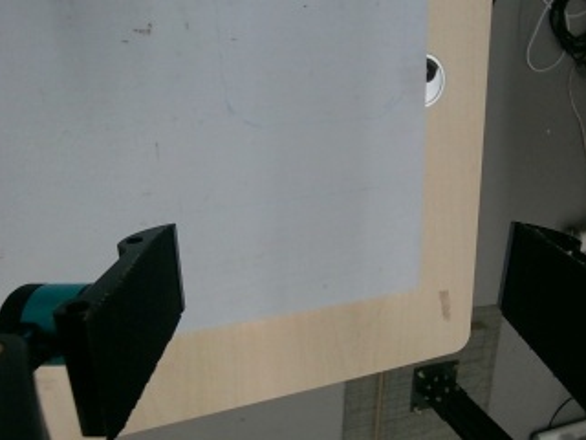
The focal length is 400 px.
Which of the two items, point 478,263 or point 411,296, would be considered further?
point 478,263

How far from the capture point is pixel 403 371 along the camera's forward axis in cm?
129.8

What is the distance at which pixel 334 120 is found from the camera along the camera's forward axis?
0.378m

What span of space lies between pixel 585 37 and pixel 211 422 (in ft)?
5.335

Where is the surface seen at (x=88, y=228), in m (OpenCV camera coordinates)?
(-0.177, 0.007, 0.345)

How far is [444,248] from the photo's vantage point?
468 mm

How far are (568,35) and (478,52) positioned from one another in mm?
1063

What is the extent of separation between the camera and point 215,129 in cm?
35.3

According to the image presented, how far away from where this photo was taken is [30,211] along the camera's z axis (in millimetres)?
330

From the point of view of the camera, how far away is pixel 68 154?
1.075 ft

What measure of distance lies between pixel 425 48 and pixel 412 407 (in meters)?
1.280

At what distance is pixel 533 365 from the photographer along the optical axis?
4.924 ft

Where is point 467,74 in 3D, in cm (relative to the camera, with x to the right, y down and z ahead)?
(18.7, -15.6, 42.2)

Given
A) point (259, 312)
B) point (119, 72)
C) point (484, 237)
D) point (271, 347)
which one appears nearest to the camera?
point (119, 72)

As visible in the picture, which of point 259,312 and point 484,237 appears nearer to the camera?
point 259,312

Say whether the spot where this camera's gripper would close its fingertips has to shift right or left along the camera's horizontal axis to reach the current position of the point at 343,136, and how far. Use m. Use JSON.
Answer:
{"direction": "right", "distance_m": 0.039}

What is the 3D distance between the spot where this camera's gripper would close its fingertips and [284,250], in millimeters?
287

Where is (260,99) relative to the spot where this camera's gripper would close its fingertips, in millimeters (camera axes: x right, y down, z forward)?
(-39, -116, 245)

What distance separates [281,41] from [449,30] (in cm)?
18.3

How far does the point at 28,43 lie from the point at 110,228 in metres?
0.155

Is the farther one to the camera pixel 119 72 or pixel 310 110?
pixel 310 110

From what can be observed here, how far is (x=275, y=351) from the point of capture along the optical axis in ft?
1.436

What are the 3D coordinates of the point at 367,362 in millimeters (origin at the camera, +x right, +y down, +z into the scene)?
(89, 171, 477)

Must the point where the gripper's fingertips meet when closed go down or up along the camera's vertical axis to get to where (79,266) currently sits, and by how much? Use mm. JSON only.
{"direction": "down", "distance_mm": 33}

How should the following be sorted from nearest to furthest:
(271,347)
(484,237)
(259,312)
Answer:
(259,312), (271,347), (484,237)

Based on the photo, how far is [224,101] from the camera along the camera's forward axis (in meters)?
0.349

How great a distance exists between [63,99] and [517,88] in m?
1.269
